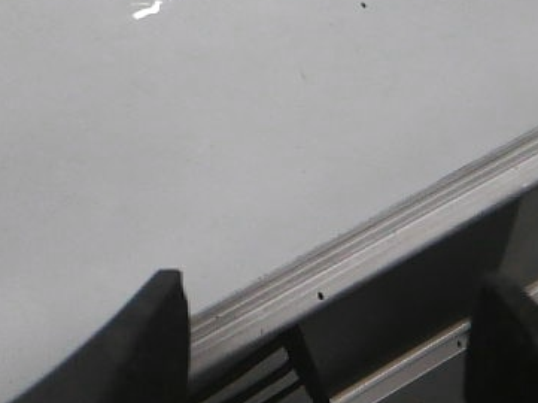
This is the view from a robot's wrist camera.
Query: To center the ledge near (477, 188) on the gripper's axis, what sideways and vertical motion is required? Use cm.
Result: 5.6 centimeters to the right, 4.7 centimeters down
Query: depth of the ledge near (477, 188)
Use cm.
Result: 26.6 centimeters
